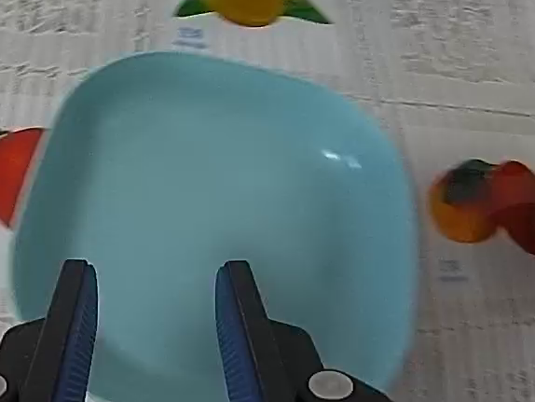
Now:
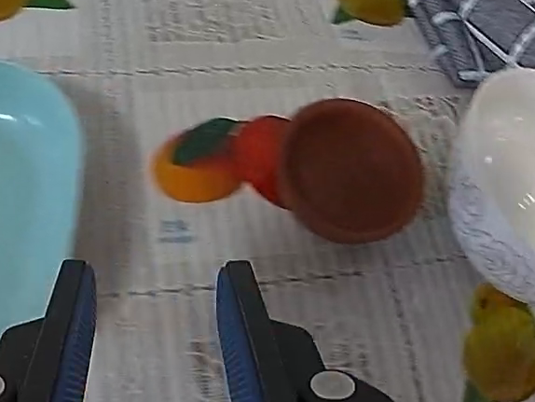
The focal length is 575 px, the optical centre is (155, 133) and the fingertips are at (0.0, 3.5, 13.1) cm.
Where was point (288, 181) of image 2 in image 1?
out of view
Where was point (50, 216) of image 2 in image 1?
[380, 255]
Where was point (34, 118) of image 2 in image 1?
[348, 147]
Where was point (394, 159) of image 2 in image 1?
out of view
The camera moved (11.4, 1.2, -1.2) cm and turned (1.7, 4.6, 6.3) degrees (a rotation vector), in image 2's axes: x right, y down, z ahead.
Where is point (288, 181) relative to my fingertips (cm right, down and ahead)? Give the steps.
Match in image 1: out of view, so can't triangulate
Depth ≈ 23.9 cm
Right of the camera = (x - centre x) · depth / focal length = (288 - 155) · 23.9 / 575 = 5.5 cm
Down from the camera = (y - centre y) · depth / focal length = (181 - 133) · 23.9 / 575 = 2.0 cm
From the fingertips = (right, down, depth) - fingertips = (5.5, 2.0, 23.9) - (0.0, 3.5, 13.1) = (5.5, -1.5, 10.8) cm
Between the fingers? no
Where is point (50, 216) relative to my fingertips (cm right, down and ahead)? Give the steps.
Match in image 1: (380, 255)
Lens distortion: noticeable, but triangulation still works here
Without the rotation = (380, 255) rotated by (-1.7, -4.6, -6.3) degrees = (342, 247)
Parallax in x = 342 - 50 = 292 px
Pixels from centre = 342 - 155 = 187 px
Depth = (focal length · move right - pixels from centre · move ahead) / parallax = (575 · 11.4 - 187 · (-1.2)) / 292 = (6555 - (-224.4)) / 292 = 6779.4 / 292 = 23.2 cm
Right of the camera = (x - centre x) · depth / focal length = (50 - 155) · 23.2 / 575 = -4.2 cm
Down from the camera = (y - centre y) · depth / focal length = (216 - 133) · 23.2 / 575 = 3.3 cm
From the fingertips = (right, down, depth) - fingertips = (-4.2, 3.3, 23.2) - (0.0, 3.5, 13.1) = (-4.2, -0.2, 10.1) cm
Between the fingers? no
